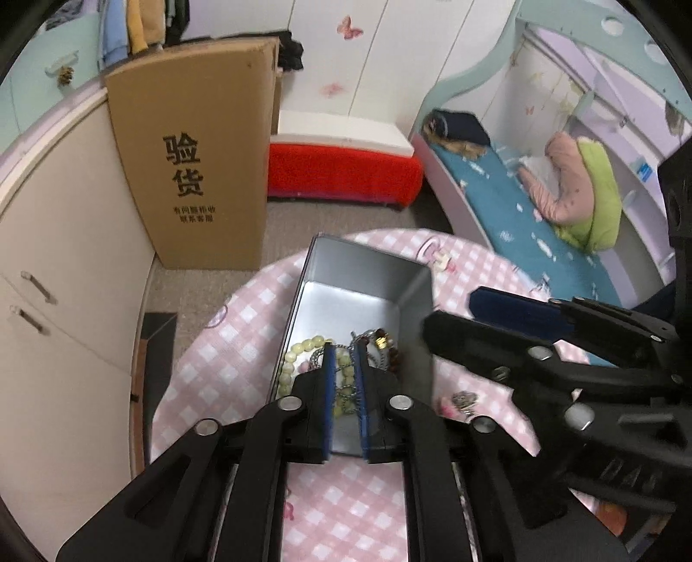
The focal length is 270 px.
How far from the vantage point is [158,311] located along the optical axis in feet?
2.84

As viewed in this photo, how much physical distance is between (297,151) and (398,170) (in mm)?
483

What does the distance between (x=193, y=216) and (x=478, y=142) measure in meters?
1.36

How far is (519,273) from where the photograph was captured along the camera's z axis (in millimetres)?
330

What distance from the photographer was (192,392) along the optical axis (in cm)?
17.3

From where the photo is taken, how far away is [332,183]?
3.910 ft

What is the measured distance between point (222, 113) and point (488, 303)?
680mm

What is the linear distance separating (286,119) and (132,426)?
141.2cm

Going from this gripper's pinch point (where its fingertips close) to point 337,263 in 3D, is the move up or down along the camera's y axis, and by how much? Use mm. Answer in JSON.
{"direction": "up", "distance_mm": 55}

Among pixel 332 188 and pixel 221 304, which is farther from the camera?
pixel 332 188

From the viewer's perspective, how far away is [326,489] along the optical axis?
6.18 inches

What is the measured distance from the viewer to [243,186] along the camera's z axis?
720mm

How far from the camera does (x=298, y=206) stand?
128.4 centimetres

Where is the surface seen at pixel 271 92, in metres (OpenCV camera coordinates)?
(-0.208, -0.583, 0.620)

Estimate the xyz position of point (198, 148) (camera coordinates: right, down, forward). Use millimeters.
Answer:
(-382, -372, 567)

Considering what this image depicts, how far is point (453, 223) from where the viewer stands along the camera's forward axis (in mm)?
1054

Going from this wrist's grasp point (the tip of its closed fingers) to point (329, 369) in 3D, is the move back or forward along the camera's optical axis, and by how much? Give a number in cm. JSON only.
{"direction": "back", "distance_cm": 3.2}

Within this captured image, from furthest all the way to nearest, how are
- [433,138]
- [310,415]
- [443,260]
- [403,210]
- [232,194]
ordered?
[403,210], [433,138], [232,194], [443,260], [310,415]

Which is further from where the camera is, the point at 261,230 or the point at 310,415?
the point at 261,230

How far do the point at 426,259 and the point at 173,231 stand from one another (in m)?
0.88

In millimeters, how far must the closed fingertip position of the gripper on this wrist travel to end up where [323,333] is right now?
95

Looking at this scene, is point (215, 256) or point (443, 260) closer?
point (443, 260)

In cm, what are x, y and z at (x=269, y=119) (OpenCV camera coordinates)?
(-21.9, -51.0, 67.0)

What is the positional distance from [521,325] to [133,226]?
1012mm

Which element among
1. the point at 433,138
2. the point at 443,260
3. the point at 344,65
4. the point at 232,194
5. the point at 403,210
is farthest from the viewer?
the point at 403,210

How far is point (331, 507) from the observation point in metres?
0.15

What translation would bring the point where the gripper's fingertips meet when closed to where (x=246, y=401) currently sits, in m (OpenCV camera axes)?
(-0.072, 0.051, 0.050)
